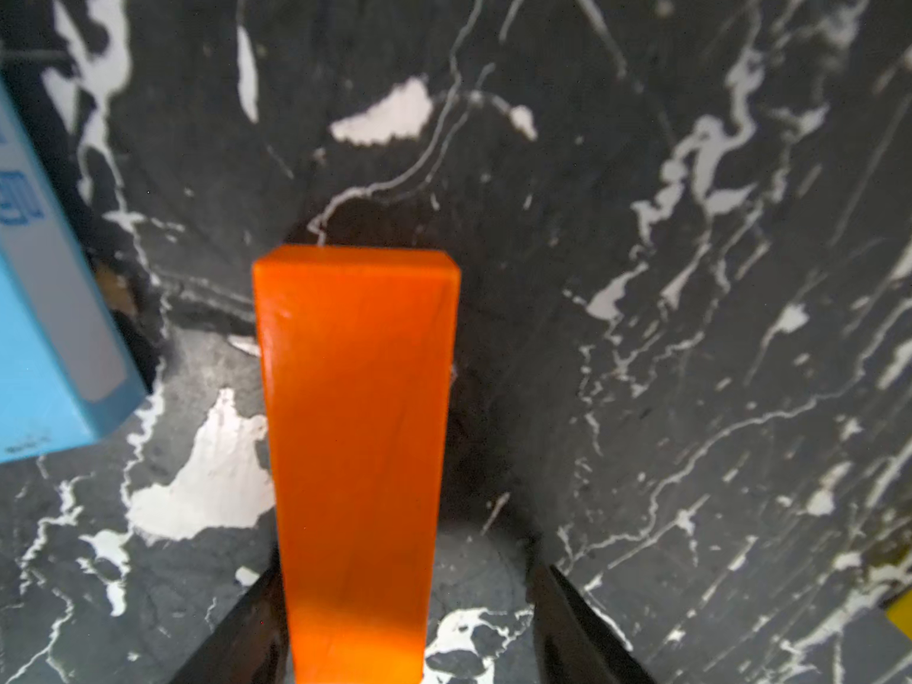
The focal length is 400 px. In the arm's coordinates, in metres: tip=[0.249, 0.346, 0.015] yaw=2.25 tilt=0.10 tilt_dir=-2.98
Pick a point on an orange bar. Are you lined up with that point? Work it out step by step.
Orange bar: at (326, 398)
Where the gripper would land: (416, 587)
Offset right in the picture ≈ -0.015 m
Offset up in the picture ≈ 0.055 m
Picture right, in the arm's axes = (cos(yaw), sin(yaw)) = (cos(2.25), sin(2.25)) = (-0.628, 0.778)
Picture up, in the arm's axes = (-sin(yaw), cos(yaw)) = (-0.778, -0.628)
Move = offset right × picture right + offset up × picture up = -0.015 × (-0.628, 0.778) + 0.055 × (-0.778, -0.628) = (-0.033, -0.046) m
Goal = tip + move = (0.249, 0.346) + (-0.033, -0.046) = (0.216, 0.300) m
Length of the move = √((-0.033)² + (-0.046)²) = 0.057 m
Lined up (within 0.02 m)? 0.057 ≥ 0.02, so no
